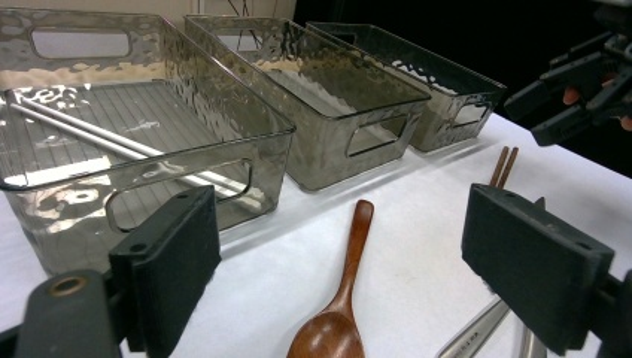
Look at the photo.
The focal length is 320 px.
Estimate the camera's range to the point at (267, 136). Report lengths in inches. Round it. 8
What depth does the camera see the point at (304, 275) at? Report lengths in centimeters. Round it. 22
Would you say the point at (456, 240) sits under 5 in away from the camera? no
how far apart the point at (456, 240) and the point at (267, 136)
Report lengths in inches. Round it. 7
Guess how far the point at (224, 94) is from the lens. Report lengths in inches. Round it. 11
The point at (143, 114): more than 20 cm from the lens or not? yes
